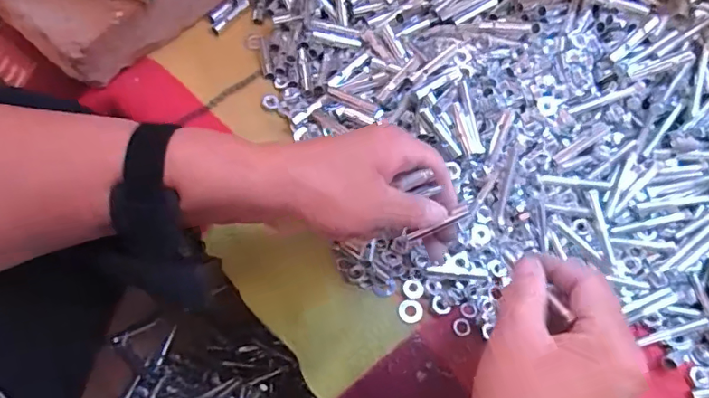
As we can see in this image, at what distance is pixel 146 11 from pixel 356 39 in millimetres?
175

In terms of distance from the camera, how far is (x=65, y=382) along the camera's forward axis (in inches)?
14.96

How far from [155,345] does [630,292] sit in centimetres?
48.6

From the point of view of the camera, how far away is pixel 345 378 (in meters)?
0.35

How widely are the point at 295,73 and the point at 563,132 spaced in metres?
0.22

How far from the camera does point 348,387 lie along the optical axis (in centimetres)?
35.5

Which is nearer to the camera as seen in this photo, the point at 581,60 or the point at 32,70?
the point at 581,60

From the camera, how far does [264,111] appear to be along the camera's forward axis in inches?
17.09

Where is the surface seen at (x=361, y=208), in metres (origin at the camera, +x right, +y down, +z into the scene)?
(0.004, 0.005, 0.291)

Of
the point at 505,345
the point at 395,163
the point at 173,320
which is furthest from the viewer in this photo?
the point at 173,320

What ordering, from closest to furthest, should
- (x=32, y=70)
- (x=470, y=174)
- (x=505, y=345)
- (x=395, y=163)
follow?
(x=505, y=345), (x=395, y=163), (x=470, y=174), (x=32, y=70)

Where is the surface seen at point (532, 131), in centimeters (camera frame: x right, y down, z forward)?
(13.4, -5.1, 38.6)

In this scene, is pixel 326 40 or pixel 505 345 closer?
pixel 505 345

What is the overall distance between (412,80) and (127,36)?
0.768 feet

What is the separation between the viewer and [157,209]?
28.0 centimetres

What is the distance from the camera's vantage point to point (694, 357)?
0.35 m

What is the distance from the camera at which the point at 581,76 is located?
0.39 metres

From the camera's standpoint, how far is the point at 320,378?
1.163 ft

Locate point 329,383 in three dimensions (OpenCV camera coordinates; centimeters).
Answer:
(-1.7, 12.7, 35.5)

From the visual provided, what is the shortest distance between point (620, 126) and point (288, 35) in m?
0.28

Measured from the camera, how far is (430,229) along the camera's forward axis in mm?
332

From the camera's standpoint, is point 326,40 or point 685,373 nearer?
point 685,373
